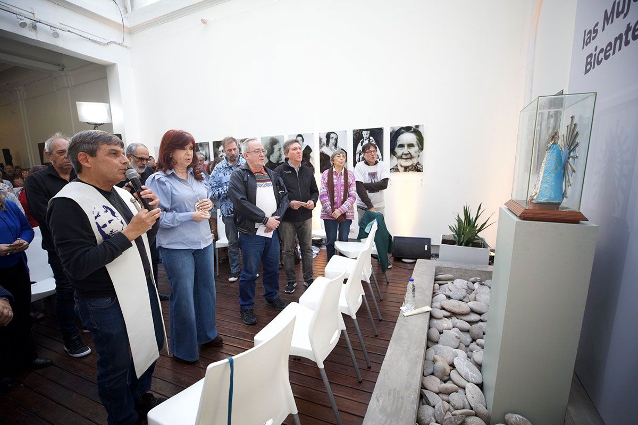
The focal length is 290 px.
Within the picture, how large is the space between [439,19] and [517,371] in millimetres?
5039

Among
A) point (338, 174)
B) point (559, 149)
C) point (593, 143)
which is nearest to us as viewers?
point (559, 149)

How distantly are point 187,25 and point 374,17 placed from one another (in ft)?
14.4

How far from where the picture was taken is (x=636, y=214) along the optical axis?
1501mm

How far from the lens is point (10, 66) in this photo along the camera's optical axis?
9984 millimetres

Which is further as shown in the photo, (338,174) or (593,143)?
(338,174)

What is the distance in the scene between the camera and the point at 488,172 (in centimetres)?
472

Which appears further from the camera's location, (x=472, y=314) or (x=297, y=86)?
(x=297, y=86)

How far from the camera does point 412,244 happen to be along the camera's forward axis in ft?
15.7

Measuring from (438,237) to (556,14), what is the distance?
131 inches

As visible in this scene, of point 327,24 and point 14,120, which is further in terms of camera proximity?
point 14,120

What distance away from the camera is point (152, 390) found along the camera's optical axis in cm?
223

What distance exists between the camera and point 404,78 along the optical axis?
16.4ft

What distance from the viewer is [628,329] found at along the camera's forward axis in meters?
1.51

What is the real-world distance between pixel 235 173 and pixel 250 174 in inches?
5.8

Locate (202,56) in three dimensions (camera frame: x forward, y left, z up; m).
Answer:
(6.61, 2.63, 3.54)

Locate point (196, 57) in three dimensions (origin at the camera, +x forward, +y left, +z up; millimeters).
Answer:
(6680, 2792, 3558)

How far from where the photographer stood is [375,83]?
5.20 meters

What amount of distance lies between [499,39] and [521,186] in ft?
12.1

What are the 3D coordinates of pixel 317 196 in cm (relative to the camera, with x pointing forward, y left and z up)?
(372, 2, 20)

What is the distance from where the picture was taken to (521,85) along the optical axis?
4352 millimetres

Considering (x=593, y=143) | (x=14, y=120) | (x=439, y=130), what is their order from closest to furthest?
1. (x=593, y=143)
2. (x=439, y=130)
3. (x=14, y=120)

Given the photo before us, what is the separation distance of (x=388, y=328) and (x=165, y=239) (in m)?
2.27
